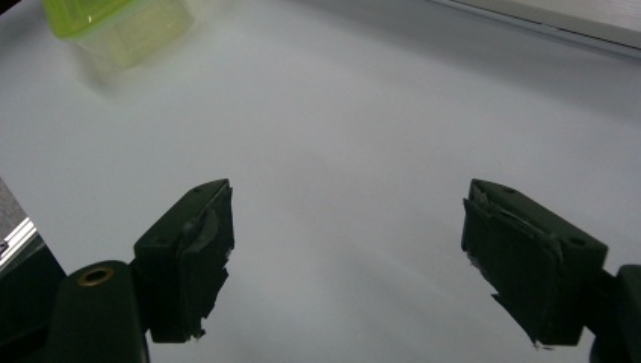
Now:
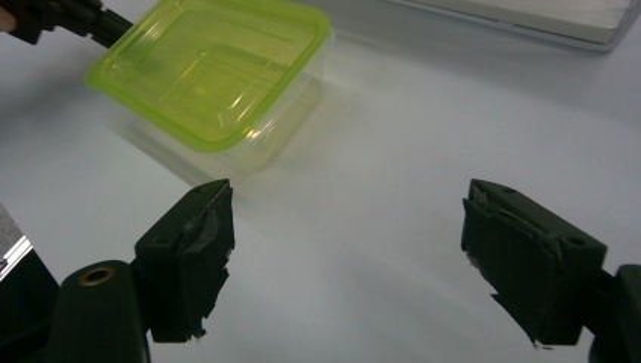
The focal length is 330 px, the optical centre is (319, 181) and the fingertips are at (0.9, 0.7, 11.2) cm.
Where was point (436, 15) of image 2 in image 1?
[470, 15]
